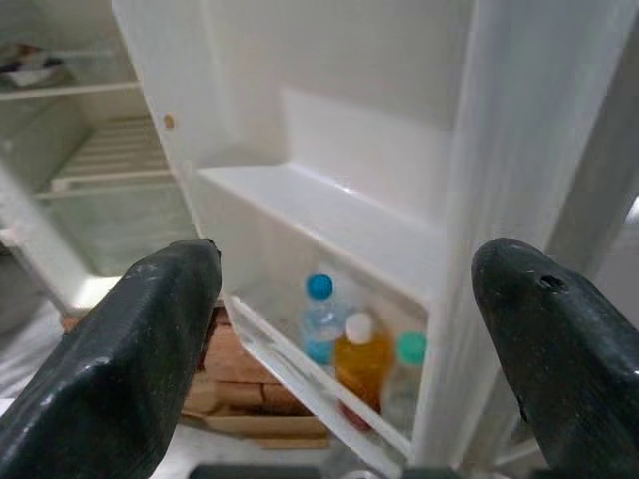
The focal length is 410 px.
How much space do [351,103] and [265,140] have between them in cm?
14.4

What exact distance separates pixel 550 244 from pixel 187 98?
1.205 feet

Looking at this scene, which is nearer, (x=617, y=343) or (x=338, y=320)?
(x=617, y=343)

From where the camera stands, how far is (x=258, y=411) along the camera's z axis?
857 mm

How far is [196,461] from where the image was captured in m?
0.846

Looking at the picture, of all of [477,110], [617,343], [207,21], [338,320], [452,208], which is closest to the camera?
[617,343]

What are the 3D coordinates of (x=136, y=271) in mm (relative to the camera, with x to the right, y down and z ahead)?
(-35, 6, 77)

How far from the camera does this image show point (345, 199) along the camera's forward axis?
1.303 ft

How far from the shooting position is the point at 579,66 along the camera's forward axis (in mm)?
168

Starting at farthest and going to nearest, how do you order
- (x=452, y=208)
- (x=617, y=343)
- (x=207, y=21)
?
(x=207, y=21) > (x=452, y=208) > (x=617, y=343)

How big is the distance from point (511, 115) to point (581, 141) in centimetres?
3.7

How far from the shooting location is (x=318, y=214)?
38.7 cm

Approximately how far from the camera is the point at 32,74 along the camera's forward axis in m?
0.628

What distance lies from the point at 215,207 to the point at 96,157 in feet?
1.490

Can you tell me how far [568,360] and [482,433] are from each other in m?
0.408

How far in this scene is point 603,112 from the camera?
178 millimetres

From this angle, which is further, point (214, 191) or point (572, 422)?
point (214, 191)

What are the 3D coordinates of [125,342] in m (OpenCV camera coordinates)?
(-0.029, 0.015, 0.059)

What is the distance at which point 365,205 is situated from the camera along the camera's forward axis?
1.267 ft

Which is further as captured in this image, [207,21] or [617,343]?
[207,21]

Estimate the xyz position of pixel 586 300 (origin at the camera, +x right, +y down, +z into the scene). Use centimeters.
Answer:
(4.5, 1.0, 6.9)

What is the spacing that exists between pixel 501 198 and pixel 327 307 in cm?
30.6

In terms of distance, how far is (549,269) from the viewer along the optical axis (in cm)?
7.9
